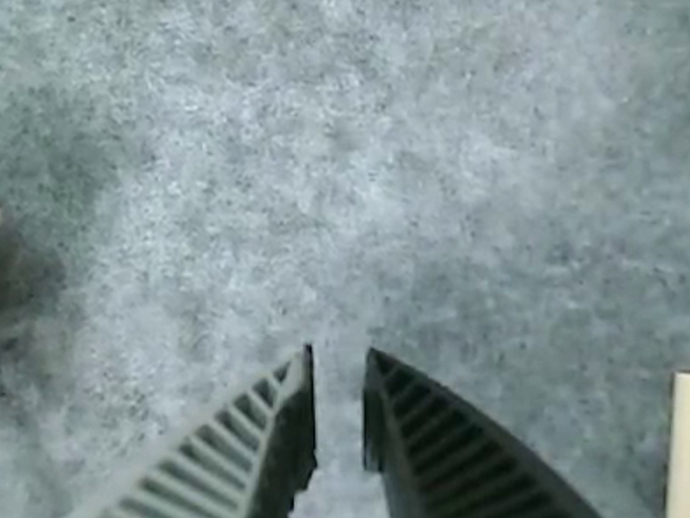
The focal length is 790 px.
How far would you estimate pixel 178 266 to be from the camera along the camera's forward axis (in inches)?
6.32

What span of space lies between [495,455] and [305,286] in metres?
0.065

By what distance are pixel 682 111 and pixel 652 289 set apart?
3.5 centimetres

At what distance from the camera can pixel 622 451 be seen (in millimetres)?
146

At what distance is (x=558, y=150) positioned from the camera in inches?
5.99

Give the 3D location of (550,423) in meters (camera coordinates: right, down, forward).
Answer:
(0.039, 0.031, 0.148)

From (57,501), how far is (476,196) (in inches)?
3.95

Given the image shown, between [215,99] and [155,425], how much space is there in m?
0.066

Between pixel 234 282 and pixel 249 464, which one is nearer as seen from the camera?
pixel 249 464

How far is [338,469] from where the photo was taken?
153 millimetres

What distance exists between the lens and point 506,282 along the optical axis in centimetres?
15.1

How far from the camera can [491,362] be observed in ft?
0.494

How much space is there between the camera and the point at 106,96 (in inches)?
6.53

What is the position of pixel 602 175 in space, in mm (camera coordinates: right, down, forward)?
(50, -16, 151)

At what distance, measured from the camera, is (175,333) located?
0.523ft

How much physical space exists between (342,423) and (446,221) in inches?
1.73

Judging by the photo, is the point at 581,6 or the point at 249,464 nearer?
the point at 249,464

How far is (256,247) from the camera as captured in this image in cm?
15.9

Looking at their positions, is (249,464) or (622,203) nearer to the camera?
(249,464)

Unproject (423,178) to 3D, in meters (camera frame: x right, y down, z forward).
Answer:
(0.015, -0.016, 0.155)
